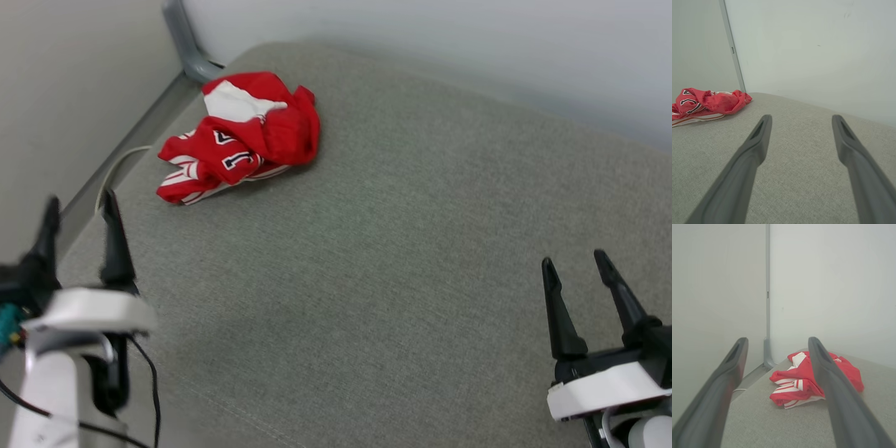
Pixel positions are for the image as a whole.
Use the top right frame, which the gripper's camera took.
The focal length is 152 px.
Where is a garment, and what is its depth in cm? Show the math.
Position in the image: (704, 104)
Edges: (702, 90), (708, 120)
Size in pixels = sqrt((708 - 702)^2 + (120 - 90)^2) = 31 px
True size: about 8.1 cm
Distance = focal length * true size / size in pixels = 152 * 8.1 / 31 = 39.7 cm
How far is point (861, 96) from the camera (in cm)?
55.1
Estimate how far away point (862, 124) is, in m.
0.355
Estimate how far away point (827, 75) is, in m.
0.606
